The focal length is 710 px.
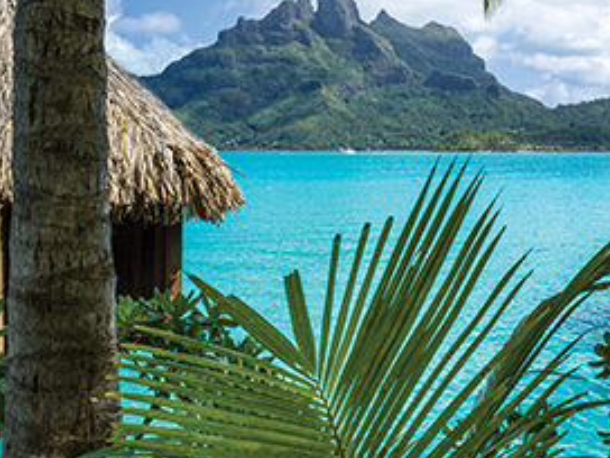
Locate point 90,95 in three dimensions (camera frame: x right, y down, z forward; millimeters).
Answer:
(-468, -306, 1697)

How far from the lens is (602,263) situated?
2.97 feet

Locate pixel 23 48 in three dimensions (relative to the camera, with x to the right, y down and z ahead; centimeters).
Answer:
(-60, -40, 167)

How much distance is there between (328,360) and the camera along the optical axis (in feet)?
3.21

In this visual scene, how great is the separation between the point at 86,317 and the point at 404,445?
0.99m

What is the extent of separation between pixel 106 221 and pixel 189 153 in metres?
4.02

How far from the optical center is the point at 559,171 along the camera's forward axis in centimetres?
7113

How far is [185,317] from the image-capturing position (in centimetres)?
242

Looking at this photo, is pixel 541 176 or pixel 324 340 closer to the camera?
pixel 324 340

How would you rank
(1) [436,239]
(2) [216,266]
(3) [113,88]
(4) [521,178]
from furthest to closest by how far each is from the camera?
(4) [521,178] > (2) [216,266] > (3) [113,88] > (1) [436,239]

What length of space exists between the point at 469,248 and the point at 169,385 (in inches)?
17.3

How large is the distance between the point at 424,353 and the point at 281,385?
194 millimetres

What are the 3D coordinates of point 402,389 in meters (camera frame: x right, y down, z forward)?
(0.12, 0.20, 0.90)

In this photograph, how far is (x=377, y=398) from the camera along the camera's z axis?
91cm

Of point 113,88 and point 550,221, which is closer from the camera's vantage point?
point 113,88

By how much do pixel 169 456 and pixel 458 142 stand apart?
3083 inches

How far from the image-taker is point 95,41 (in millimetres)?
1721

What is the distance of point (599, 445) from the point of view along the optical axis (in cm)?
731

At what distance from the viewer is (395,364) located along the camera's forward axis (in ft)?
3.07

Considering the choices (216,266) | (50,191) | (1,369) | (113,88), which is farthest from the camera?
(216,266)

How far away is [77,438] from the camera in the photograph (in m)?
1.68

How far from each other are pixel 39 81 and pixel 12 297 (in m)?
0.47

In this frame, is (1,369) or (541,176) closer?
(1,369)
